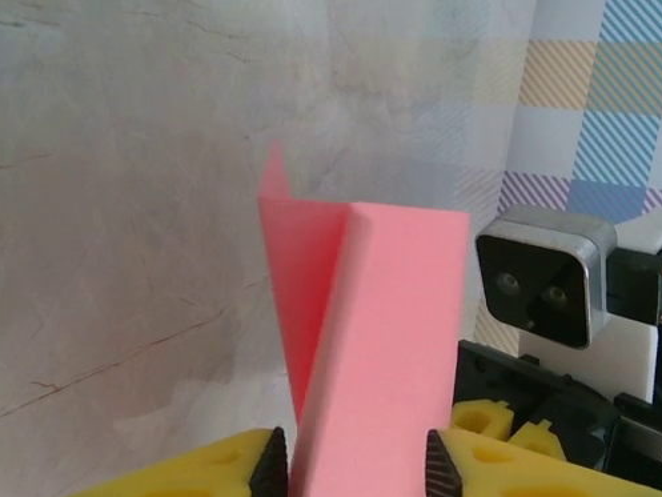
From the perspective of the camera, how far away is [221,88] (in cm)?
15.8

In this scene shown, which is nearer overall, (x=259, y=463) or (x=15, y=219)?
(x=259, y=463)

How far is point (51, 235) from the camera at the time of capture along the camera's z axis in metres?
0.117

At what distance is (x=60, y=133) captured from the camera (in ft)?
0.378

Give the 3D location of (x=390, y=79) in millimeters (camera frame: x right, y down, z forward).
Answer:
(31, -87, 269)

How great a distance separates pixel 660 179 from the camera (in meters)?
0.603

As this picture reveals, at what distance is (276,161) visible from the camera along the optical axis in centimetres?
19.1

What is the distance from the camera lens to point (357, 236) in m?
0.095

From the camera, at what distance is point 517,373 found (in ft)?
0.650

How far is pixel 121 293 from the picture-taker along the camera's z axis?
138mm

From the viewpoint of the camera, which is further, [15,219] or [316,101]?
[316,101]

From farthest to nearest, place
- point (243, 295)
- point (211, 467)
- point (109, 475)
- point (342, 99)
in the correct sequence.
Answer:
1. point (342, 99)
2. point (243, 295)
3. point (109, 475)
4. point (211, 467)

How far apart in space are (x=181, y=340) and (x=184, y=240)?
31 millimetres

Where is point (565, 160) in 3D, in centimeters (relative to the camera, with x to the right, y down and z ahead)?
(29.6, -11.1, 64.9)

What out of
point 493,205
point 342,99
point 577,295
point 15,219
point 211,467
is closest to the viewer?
point 211,467

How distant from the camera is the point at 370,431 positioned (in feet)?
0.319

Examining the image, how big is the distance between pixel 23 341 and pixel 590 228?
0.161m

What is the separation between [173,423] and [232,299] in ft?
0.144

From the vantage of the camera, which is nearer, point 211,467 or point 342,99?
point 211,467

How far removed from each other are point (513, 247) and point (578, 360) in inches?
2.37

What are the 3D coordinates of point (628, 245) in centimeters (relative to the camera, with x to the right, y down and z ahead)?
(9.5, -0.1, 16.3)

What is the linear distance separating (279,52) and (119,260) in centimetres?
9.1

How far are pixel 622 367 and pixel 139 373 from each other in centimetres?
16.6
